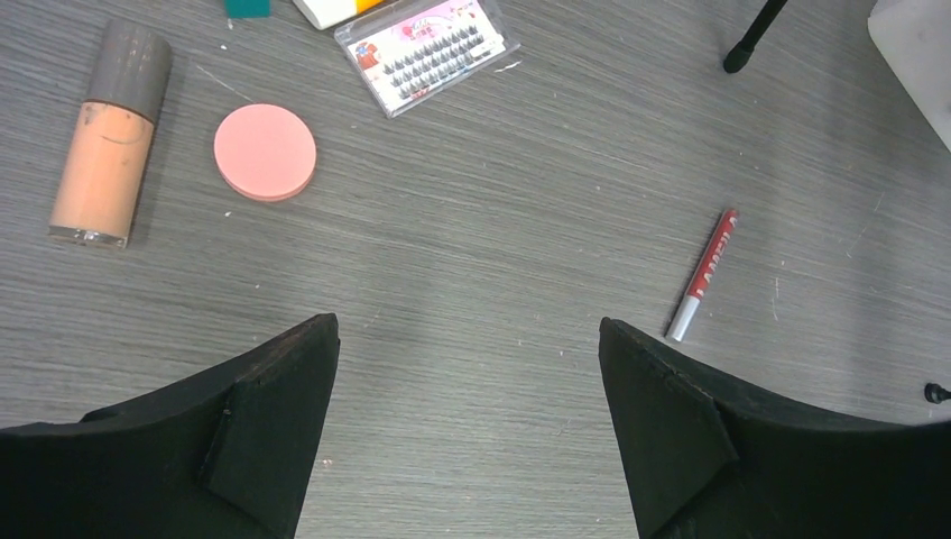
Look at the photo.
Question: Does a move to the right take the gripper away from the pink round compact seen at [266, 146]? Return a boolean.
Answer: true

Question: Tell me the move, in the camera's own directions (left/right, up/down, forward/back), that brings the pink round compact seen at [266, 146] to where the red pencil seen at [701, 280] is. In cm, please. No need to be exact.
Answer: right 30; down 8; forward 12

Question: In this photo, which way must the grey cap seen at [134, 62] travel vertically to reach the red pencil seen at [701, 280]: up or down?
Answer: down

